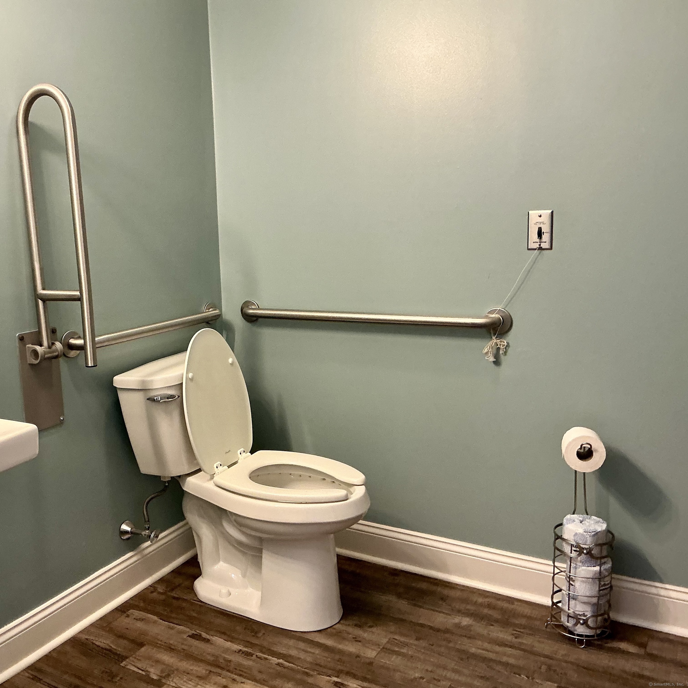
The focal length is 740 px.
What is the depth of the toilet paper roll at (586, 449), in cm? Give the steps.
Opposite edges: (582, 426), (582, 472)
Actual size ≈ 13.0 cm
Apparent size = 472 − 426 = 46 px
Depth = focal length × actual size ÷ apparent size = 740 × 13.0 ÷ 46 = 209.1 cm
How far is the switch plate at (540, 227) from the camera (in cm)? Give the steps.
Opposite edges: (540, 210), (539, 249)
Actual size ≈ 11.5 cm
Apparent size = √((540 − 539)² + (249 − 210)²) = 39 px
Depth = focal length × actual size ÷ apparent size = 740 × 11.5 ÷ 39 = 218.2 cm
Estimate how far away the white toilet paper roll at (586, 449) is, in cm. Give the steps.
Opposite edges: (583, 427), (583, 472)
Actual size ≈ 12.9 cm
Apparent size = 472 − 427 = 45 px
Depth = focal length × actual size ÷ apparent size = 740 × 12.9 ÷ 45 = 212.1 cm
